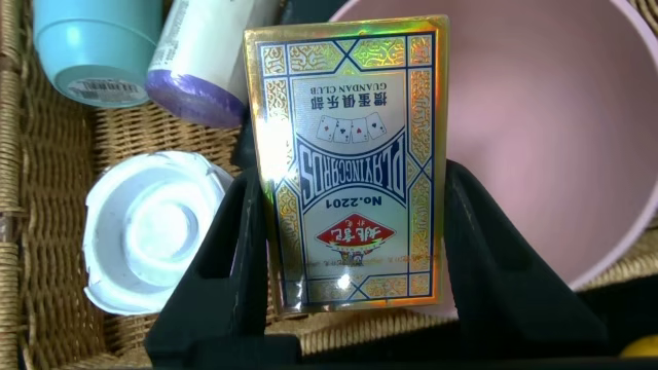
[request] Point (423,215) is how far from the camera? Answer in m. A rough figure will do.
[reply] approximately 0.10m
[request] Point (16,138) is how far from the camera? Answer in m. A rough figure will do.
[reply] approximately 0.20m
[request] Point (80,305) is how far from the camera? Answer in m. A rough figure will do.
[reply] approximately 0.21m
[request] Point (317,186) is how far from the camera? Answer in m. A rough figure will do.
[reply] approximately 0.10m
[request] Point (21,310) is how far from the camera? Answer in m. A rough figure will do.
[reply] approximately 0.18m
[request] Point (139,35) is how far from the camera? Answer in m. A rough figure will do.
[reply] approximately 0.22m
